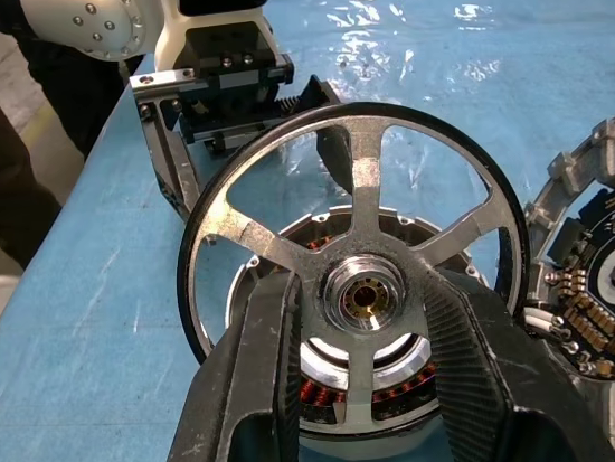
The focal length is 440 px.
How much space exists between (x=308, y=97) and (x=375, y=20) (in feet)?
0.685

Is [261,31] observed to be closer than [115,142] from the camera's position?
Yes

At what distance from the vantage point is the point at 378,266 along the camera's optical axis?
0.324 feet

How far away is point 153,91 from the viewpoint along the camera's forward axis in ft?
0.637

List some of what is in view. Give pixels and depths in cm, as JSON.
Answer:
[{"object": "spoked rotor", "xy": [367, 196], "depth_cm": 9.8}]

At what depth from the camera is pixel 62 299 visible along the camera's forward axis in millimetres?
212

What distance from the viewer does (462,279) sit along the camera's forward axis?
0.087 meters

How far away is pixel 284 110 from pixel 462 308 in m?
0.181

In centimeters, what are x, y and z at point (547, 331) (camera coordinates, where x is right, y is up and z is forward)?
(6.6, -2.8, 11.9)

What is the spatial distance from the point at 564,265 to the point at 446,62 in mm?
253

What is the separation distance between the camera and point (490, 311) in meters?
0.074

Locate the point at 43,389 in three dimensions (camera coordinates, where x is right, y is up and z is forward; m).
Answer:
(-0.110, -0.066, 0.181)

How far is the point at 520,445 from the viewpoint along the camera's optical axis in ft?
0.193

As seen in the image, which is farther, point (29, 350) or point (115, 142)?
point (115, 142)

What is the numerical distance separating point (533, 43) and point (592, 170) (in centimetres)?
27.8

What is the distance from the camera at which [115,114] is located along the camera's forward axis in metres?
0.321

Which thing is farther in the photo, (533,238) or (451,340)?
(533,238)

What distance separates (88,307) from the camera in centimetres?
20.8
